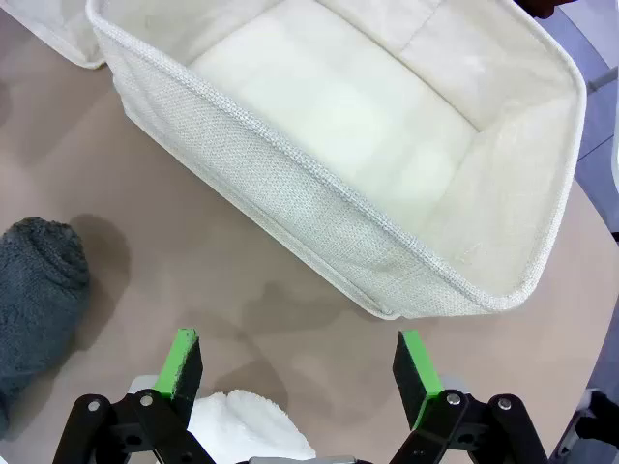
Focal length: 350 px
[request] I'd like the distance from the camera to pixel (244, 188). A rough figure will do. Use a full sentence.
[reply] The camera sees pixel (244, 188) at a depth of 0.19 m.
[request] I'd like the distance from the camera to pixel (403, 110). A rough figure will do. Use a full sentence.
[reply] The camera sees pixel (403, 110) at a depth of 0.28 m.
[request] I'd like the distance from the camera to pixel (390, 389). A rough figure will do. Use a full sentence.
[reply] The camera sees pixel (390, 389) at a depth of 0.25 m.
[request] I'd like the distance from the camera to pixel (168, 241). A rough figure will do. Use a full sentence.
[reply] The camera sees pixel (168, 241) at a depth of 0.23 m.
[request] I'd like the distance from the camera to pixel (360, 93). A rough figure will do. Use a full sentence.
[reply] The camera sees pixel (360, 93) at a depth of 0.27 m.
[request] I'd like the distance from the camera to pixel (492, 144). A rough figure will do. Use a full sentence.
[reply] The camera sees pixel (492, 144) at a depth of 0.25 m.
